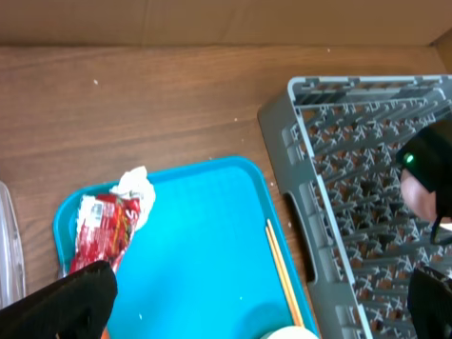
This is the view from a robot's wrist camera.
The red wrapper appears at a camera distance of 391 millimeters.
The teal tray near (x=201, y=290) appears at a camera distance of 440 millimeters.
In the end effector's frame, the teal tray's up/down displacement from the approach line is 278 millimeters down.
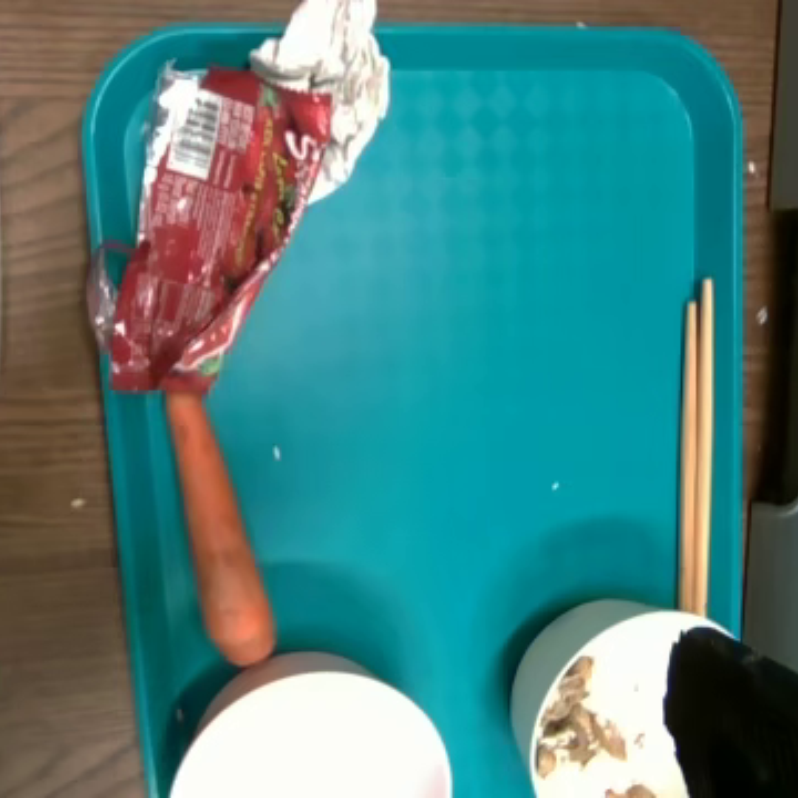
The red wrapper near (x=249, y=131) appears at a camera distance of 280 millimeters.
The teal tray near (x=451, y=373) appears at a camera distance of 341 millimeters.
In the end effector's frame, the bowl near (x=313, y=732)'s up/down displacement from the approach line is 185 millimeters down.
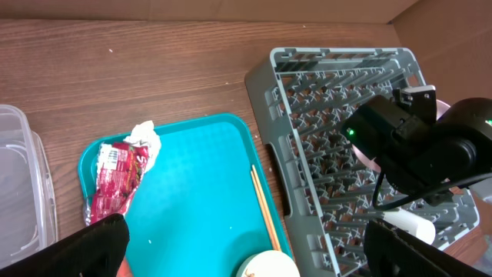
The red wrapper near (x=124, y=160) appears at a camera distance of 387 millimeters.
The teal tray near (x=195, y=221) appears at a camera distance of 438 millimeters.
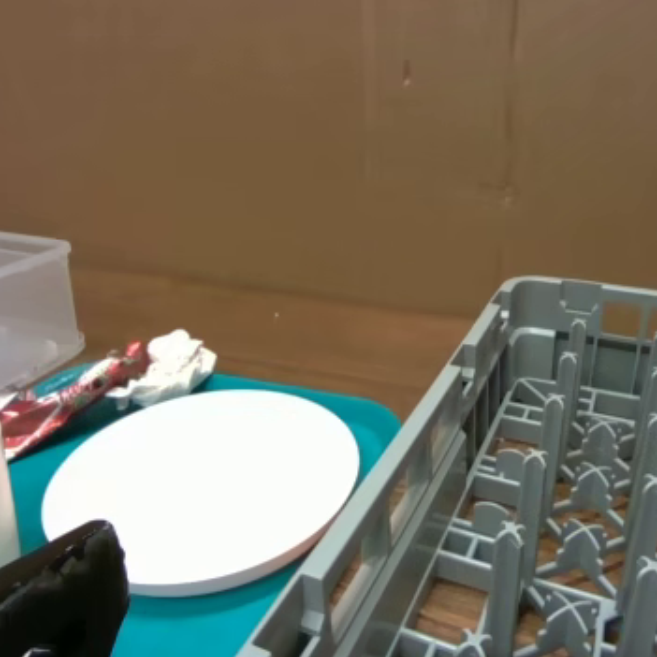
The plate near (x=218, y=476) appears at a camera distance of 404 millimeters.
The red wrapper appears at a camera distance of 433 millimeters.
